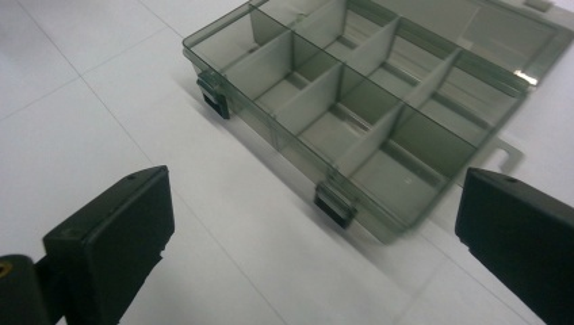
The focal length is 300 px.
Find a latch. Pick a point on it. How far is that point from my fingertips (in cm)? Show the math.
Where the fingertips would meet: pixel (309, 179), depth ≈ 11.2 cm
Latch: pixel (333, 203), depth ≈ 16.4 cm
Ahead = object depth - fingertip depth = 16.4 - 11.2 = 5.2 cm
Right of the fingertips ≈ 1.7 cm
Down from the fingertips ≈ 1.7 cm
Straight-line distance = √(ahead² + right² + down²) = √(5.2² + 1.7² + 1.7²) = 5.7 cm
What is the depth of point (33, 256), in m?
0.183
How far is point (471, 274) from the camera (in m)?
0.167
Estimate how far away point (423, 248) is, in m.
0.175
